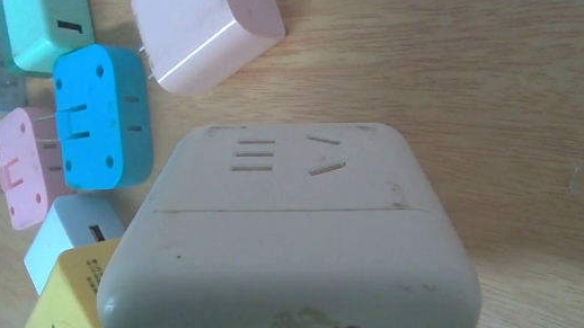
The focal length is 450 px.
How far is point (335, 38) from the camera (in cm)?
14.3
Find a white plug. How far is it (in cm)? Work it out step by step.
Pixel: (290, 287)
Edges: (99, 289), (478, 289)
Size in the image = 478 − 99 = 379 px
True size ≈ 5.6 cm
Depth = focal length × true size / size in the image = 450 × 5.6 / 379 = 6.6 cm
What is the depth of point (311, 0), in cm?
14.6
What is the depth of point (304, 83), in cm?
15.1
